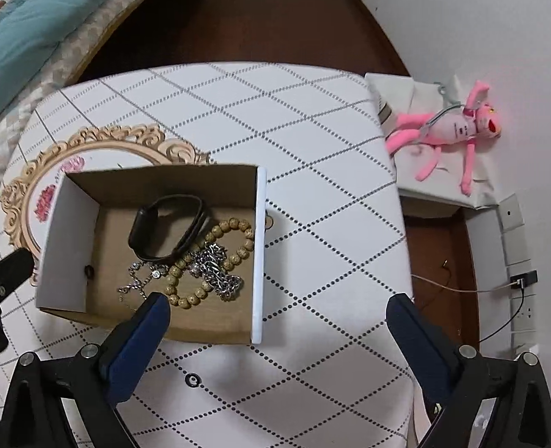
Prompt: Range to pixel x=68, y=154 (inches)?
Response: roughly 10.0 inches

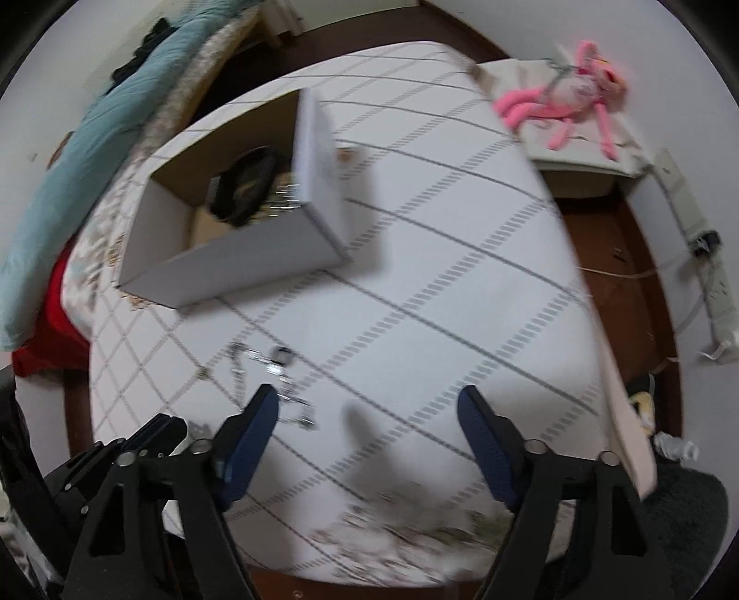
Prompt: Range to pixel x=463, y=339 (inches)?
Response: roughly 6.3 inches

